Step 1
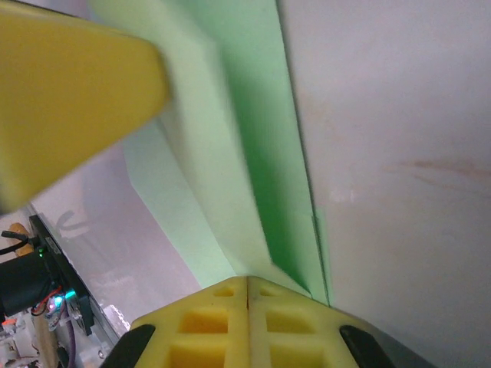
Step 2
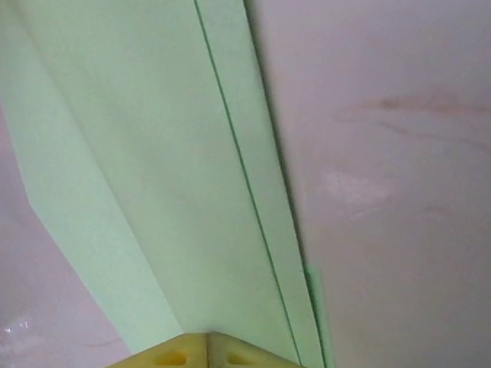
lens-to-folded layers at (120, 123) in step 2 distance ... 9 centimeters.
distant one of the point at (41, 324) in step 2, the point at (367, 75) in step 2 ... The point at (41, 324) in step 2.
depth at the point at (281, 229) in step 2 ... 7 centimeters.
